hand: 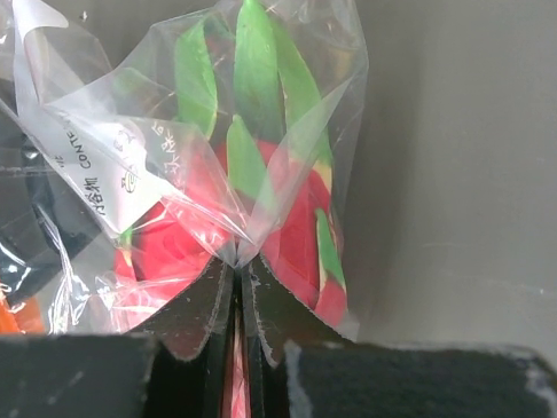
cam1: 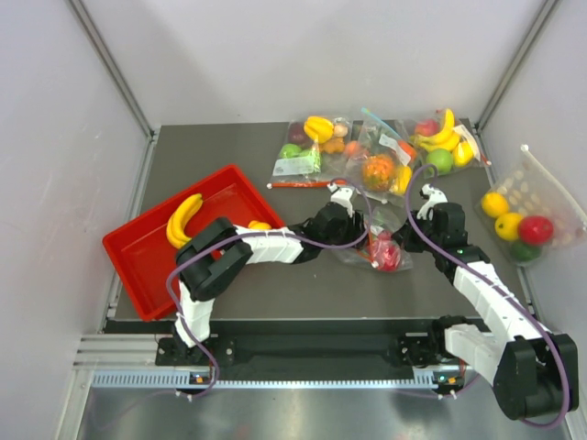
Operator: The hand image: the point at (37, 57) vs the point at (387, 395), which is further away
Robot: point at (37, 57)
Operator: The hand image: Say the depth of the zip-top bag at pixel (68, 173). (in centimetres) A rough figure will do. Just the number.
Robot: 16
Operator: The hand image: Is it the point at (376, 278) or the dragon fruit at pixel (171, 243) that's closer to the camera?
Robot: dragon fruit at pixel (171, 243)
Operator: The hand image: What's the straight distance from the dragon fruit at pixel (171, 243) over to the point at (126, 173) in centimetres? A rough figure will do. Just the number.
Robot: 3
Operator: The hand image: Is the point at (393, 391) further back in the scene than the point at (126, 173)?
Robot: no
